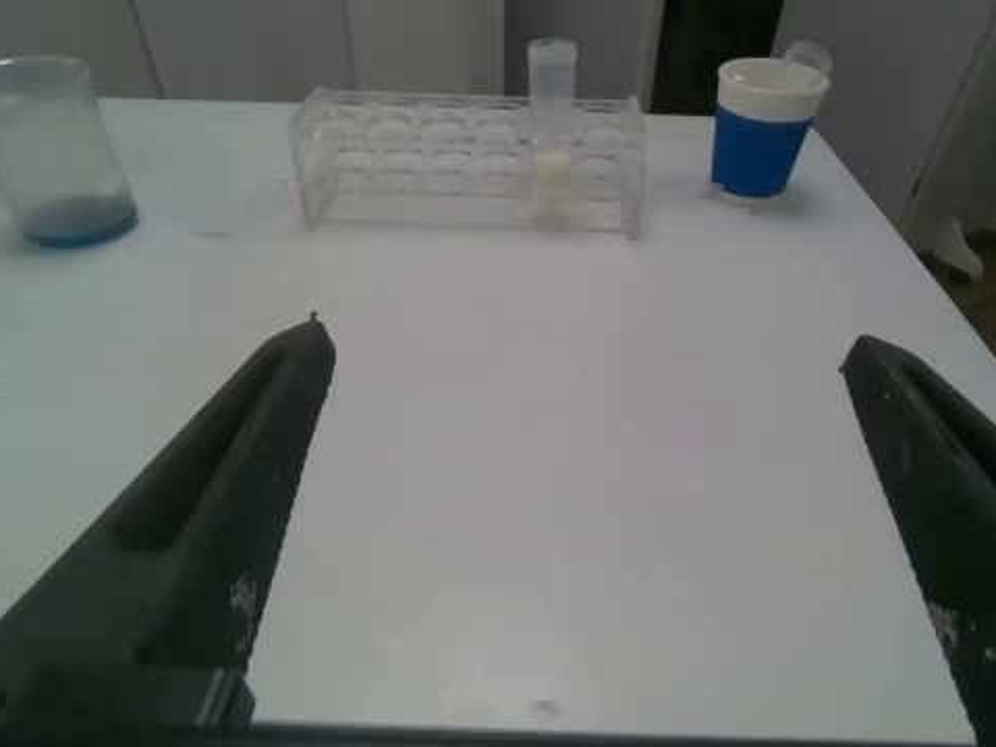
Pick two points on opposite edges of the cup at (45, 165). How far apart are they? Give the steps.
True span ≈ 12.1 cm
Opposite edges: (10, 59), (72, 246)
Apparent span = √((72 − 10)² + (246 − 59)²) = 197 px
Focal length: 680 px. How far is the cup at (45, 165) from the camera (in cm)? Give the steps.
Depth = focal length × true span / apparent span = 680 × 12.1 / 197 = 41.8 cm
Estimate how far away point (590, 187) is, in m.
0.490
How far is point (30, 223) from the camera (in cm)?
44.1
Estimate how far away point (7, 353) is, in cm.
37.2
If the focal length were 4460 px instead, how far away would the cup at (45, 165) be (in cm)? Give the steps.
Depth = focal length × true span / apparent span = 4460 × 12.1 / 197 = 273.9 cm
